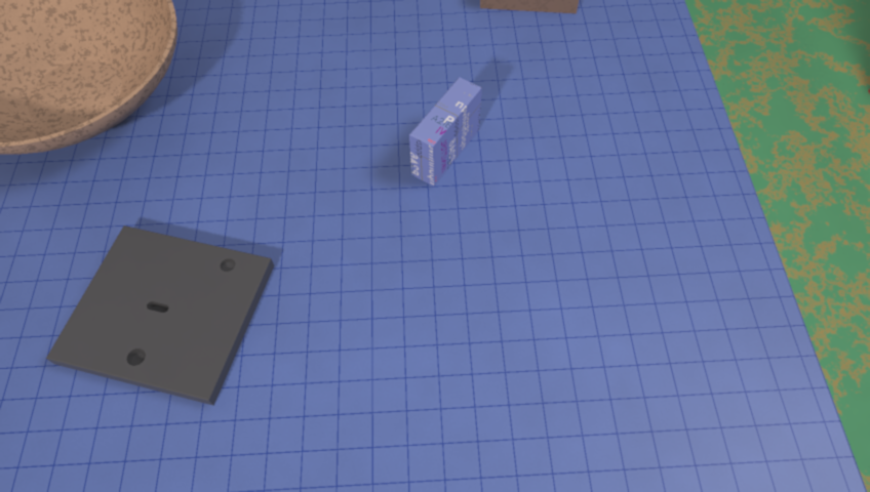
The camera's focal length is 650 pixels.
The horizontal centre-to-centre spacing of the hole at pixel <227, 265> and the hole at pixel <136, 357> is 6.4 cm.
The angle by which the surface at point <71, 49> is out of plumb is 62°.
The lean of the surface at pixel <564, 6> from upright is 0°.
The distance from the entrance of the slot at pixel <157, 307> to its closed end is 0.6 cm.
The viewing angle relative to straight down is 31°.
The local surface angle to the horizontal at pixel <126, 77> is 27°.
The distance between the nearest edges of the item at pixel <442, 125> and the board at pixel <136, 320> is 9.6 cm.
